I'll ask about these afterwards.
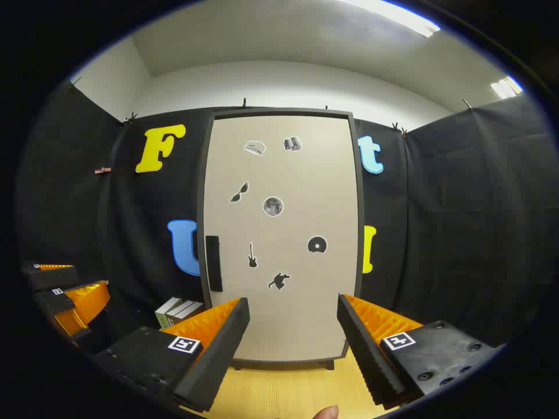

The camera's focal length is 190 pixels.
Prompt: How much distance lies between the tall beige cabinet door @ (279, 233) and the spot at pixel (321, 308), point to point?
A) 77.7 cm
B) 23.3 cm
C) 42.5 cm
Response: B

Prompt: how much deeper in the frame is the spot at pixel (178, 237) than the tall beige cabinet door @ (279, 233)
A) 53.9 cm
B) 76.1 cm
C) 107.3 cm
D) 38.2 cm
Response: D

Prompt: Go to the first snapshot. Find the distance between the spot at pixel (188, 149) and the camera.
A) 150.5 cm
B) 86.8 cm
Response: B

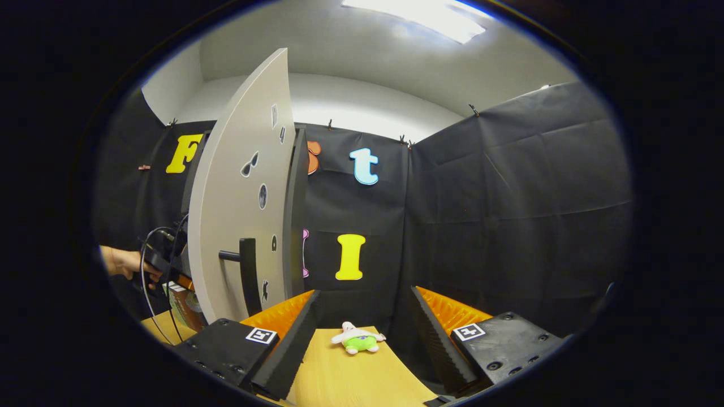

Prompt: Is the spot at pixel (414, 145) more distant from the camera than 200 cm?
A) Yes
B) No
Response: B

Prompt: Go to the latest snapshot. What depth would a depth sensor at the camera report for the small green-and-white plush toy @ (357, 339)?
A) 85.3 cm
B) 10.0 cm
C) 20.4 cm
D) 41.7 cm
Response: D

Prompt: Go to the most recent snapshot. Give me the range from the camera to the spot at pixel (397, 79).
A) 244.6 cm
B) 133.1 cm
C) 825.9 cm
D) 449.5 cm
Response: B

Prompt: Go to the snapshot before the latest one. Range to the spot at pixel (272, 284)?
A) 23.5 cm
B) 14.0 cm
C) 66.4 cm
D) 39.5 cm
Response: D

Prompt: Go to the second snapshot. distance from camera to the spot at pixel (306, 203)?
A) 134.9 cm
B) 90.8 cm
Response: B

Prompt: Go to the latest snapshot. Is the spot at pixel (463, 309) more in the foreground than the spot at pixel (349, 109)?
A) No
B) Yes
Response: B

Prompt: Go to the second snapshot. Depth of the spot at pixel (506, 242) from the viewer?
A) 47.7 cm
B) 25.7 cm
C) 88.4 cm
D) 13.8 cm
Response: A

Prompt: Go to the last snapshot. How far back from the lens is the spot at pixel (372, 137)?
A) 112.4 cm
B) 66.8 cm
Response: A

